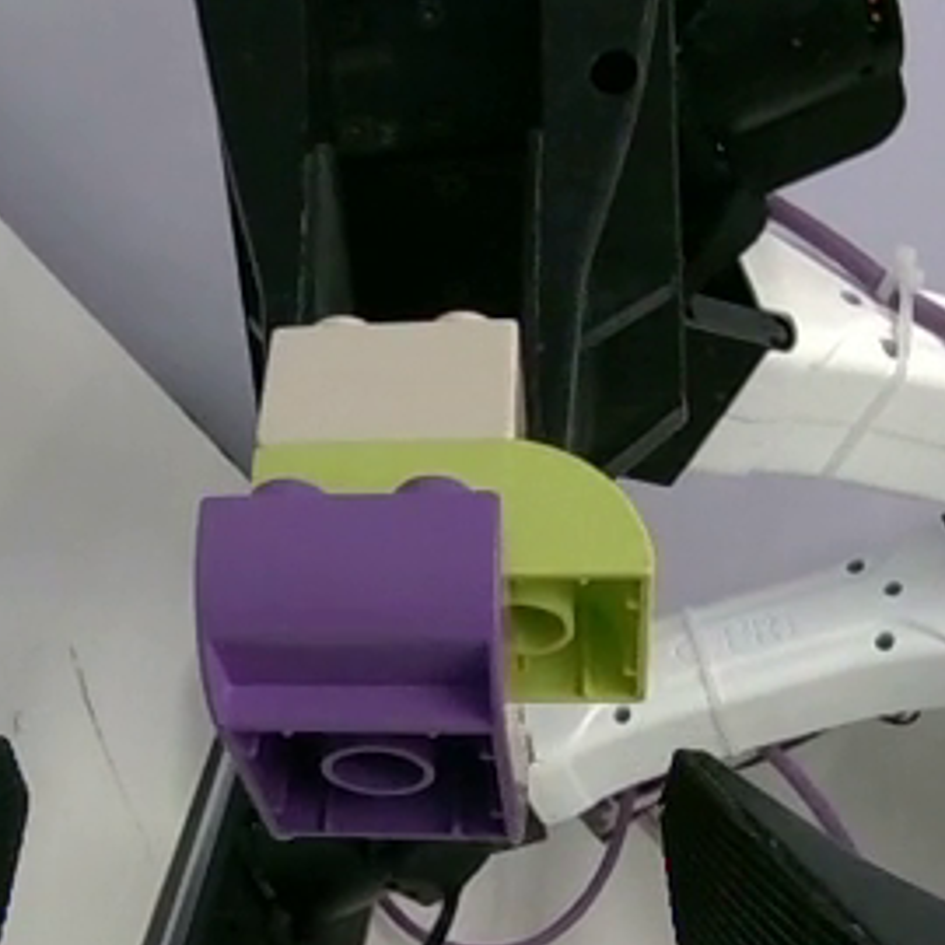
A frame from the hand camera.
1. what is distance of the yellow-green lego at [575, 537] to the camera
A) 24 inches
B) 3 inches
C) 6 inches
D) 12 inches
C)
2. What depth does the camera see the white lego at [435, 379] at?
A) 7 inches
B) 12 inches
A)
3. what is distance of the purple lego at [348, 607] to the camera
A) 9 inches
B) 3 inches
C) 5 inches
C)
